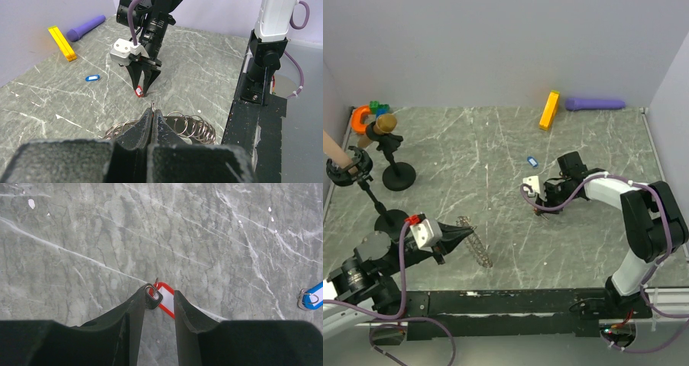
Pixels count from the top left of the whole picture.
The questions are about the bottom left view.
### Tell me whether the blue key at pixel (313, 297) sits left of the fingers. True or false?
False

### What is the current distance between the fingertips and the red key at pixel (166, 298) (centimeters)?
2.0 centimeters

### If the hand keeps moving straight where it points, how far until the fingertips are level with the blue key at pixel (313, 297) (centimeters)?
1.7 centimeters

